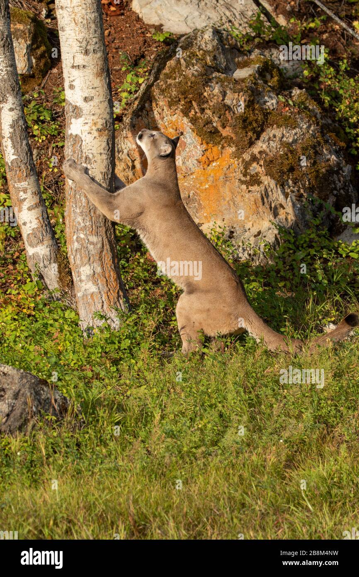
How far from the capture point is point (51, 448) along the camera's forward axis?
8773mm

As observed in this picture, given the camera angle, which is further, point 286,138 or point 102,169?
point 286,138

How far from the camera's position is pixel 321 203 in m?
18.2

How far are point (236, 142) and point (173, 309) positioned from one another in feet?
12.9

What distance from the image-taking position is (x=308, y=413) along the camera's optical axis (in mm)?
9703

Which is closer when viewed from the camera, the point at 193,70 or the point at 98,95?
the point at 98,95

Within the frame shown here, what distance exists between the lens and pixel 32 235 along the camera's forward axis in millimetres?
14742

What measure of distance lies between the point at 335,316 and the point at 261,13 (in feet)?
29.5

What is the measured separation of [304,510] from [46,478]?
183cm

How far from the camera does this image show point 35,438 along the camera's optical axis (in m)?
8.98

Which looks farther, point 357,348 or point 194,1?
point 194,1

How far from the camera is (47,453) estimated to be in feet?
28.7

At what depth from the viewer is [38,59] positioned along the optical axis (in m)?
20.9

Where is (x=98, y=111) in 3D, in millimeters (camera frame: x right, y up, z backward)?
(-821, 1796, -11875)

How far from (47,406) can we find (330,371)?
9.95 ft

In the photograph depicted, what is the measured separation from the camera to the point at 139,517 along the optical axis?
7.61m

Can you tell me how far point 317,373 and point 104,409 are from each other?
2247 mm

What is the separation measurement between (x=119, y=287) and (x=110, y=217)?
1.02 meters

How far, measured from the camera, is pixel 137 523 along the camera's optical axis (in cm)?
754

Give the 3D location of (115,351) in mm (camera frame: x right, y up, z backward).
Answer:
(-668, -659, -12297)

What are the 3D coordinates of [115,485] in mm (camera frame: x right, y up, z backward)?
(-441, -1350, -8062)
